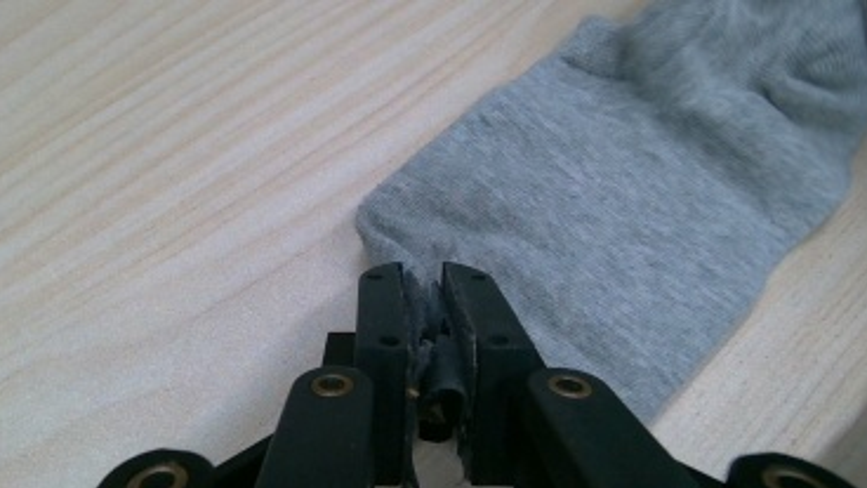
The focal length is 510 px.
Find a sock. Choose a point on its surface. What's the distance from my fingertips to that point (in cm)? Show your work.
Where the fingertips would meet: at (423, 317), depth ≈ 11.4 cm
Sock: at (630, 180), depth ≈ 11.6 cm
Ahead = object depth - fingertip depth = 11.6 - 11.4 = 0.2 cm
Right of the fingertips ≈ 4.8 cm
Down from the fingertips ≈ -3.1 cm
Total distance = sqrt(ahead^2 + right^2 + down^2) = sqrt(0.2^2 + 4.8^2 + (-3.1)^2) = 5.7 cm
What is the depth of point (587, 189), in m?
0.114
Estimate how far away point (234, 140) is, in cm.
13.6
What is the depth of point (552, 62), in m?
0.140
